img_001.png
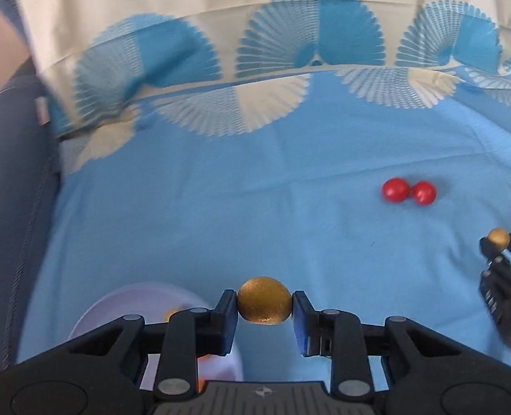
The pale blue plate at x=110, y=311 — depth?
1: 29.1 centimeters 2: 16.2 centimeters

1: 29.1 centimeters

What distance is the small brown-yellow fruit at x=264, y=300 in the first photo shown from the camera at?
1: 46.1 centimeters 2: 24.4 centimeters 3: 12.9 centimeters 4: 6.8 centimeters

3: 12.9 centimeters

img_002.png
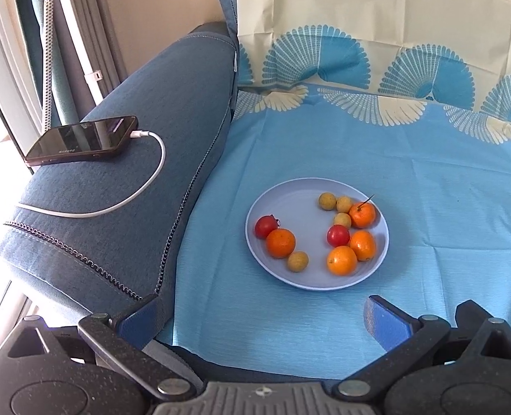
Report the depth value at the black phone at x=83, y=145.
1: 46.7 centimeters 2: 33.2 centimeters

2: 33.2 centimeters

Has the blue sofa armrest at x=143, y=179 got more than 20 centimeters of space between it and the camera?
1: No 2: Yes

2: Yes

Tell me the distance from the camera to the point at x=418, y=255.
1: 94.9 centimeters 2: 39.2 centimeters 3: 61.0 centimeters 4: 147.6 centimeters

2: 39.2 centimeters

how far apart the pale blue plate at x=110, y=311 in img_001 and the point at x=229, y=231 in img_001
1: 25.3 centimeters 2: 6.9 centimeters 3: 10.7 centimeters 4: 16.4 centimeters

4: 16.4 centimeters

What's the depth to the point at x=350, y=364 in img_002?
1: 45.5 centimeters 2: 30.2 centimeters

2: 30.2 centimeters

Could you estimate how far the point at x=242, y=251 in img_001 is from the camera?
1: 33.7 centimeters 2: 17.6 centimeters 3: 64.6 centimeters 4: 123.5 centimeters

1: 33.7 centimeters

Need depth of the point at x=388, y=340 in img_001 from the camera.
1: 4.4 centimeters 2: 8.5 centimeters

2: 8.5 centimeters

